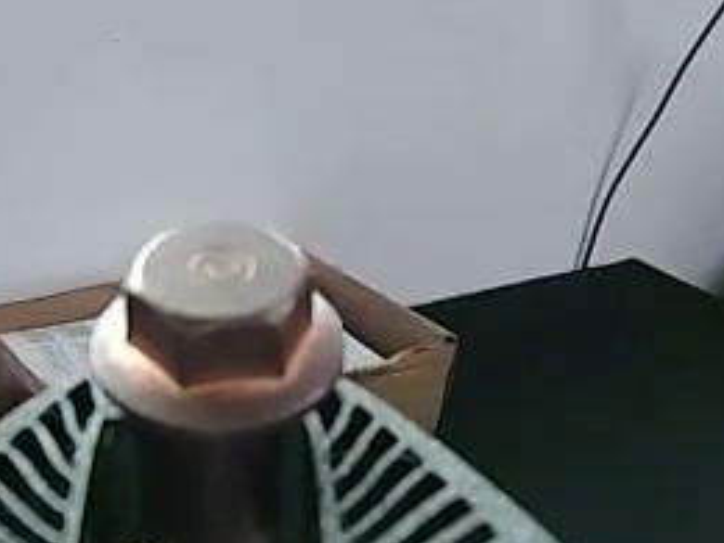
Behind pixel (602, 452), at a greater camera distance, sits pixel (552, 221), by 17.0 cm.
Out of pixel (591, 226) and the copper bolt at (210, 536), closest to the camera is the copper bolt at (210, 536).
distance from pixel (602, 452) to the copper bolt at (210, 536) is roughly 56.2 cm
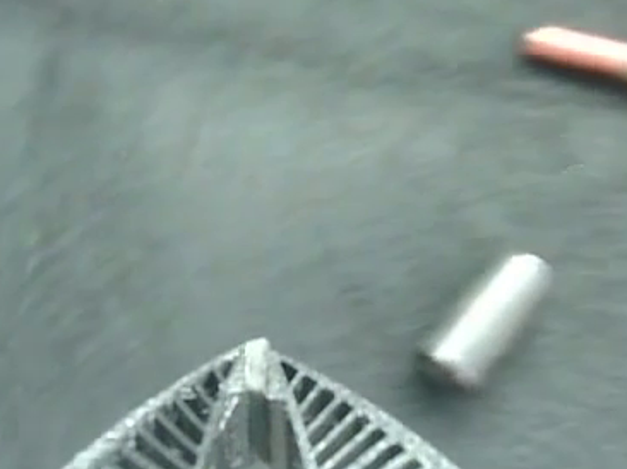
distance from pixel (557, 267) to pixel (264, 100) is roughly 9.2 cm
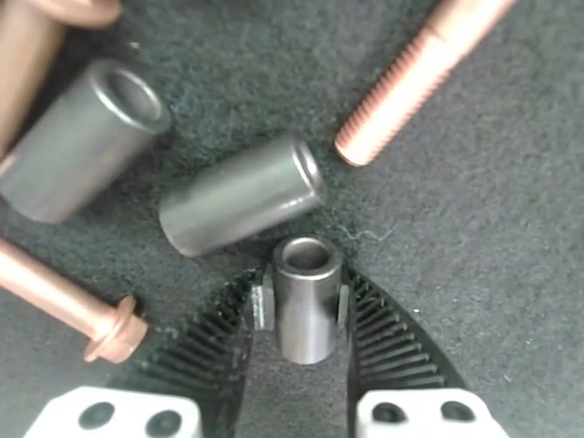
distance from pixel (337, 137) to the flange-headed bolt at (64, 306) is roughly 9.0 cm
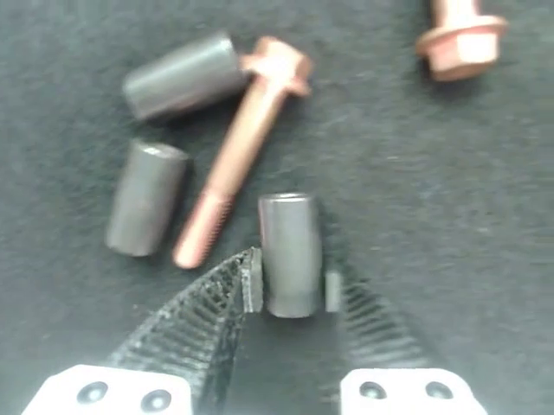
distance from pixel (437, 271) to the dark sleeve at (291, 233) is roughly 4.8 cm
